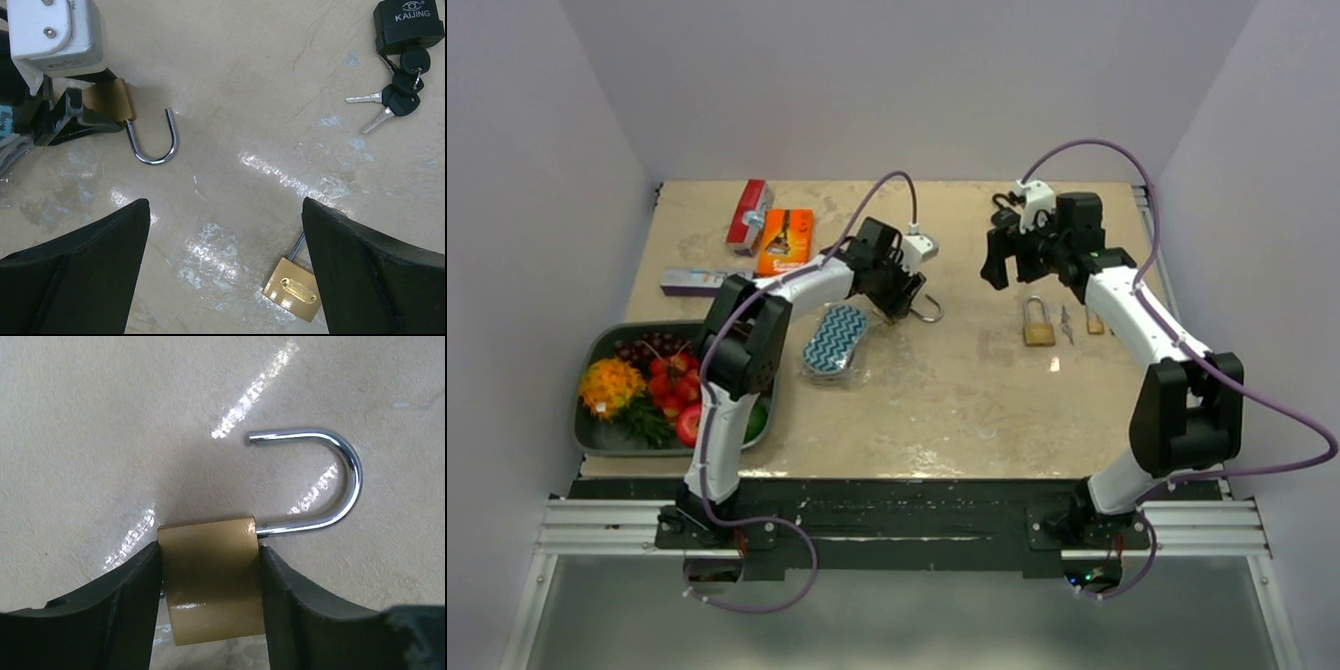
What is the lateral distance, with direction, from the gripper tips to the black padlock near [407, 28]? 6.8 inches to the right.
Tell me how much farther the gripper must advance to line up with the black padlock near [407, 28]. Something like 7.5 inches.
